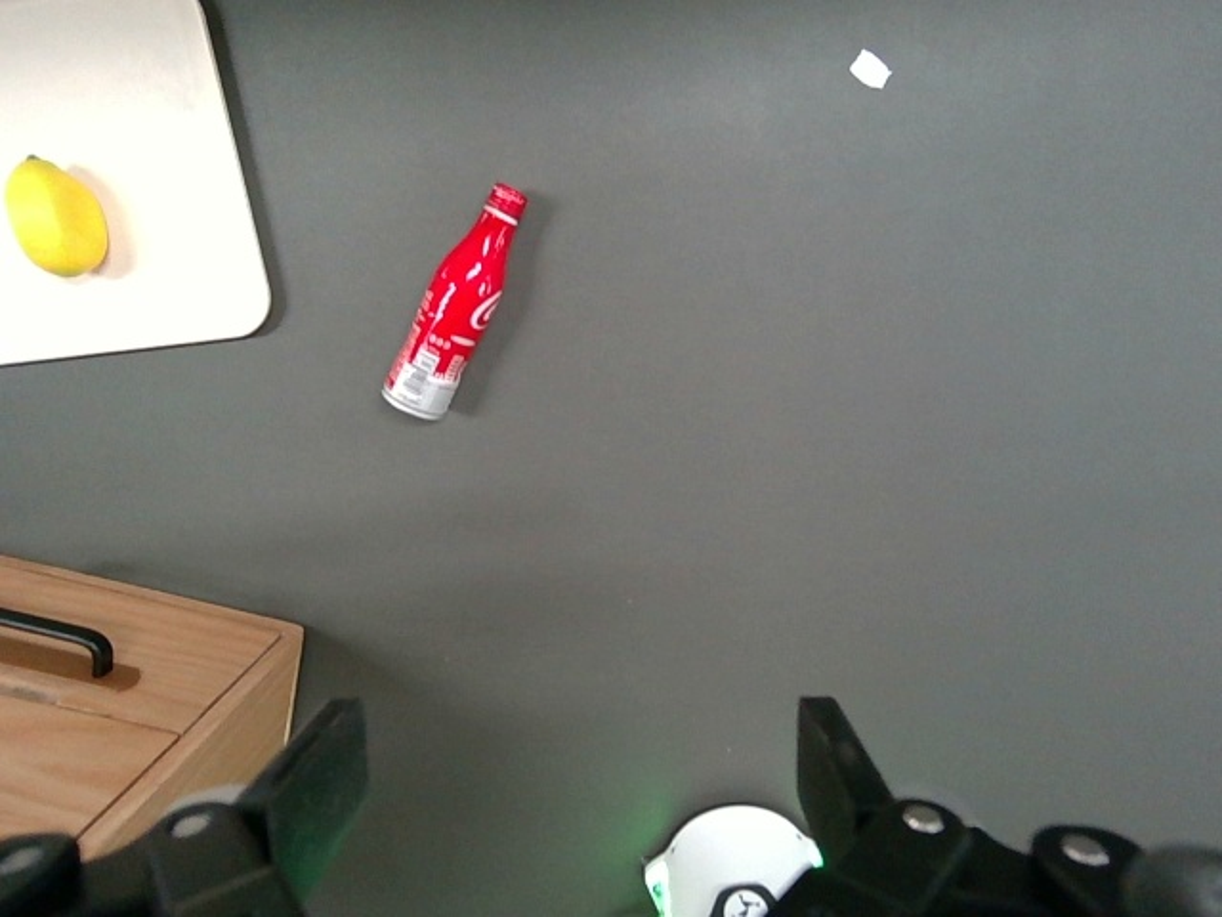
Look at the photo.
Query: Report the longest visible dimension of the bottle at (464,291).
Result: close to 18.8 cm
